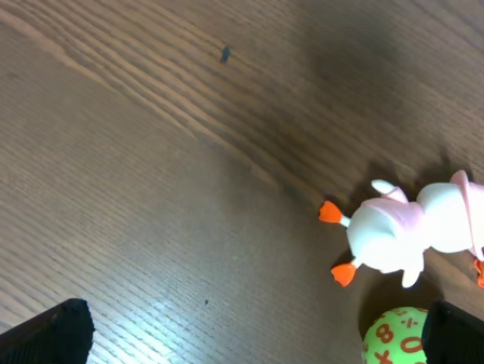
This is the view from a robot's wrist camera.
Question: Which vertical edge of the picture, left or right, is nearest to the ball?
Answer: right

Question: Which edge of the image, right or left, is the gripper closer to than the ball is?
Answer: left

